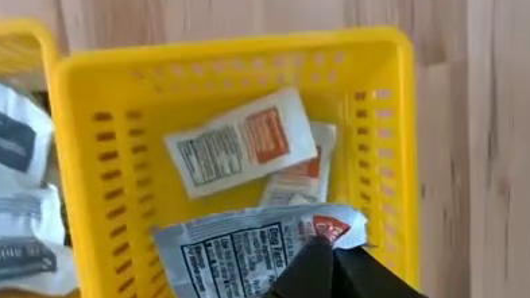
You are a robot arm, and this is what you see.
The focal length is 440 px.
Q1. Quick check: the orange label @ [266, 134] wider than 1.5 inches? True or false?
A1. False.

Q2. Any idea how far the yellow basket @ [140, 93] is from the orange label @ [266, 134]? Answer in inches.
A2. 2.1 inches.

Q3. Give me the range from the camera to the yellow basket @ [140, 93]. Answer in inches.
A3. 6.7 inches.

